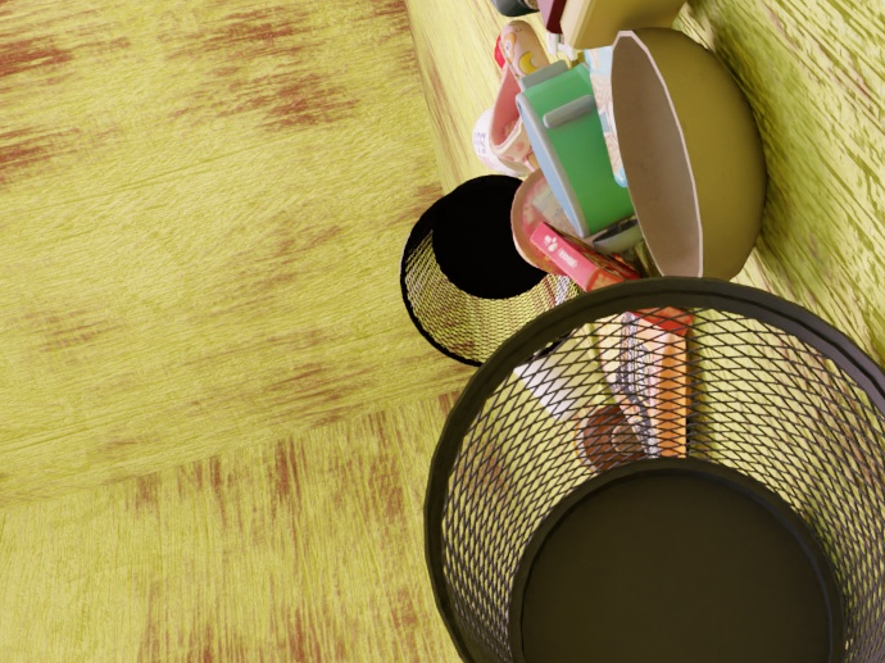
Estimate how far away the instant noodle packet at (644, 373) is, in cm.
98.1
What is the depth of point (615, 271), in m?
0.879
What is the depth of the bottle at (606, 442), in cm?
111.9
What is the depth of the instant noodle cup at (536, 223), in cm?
101.7
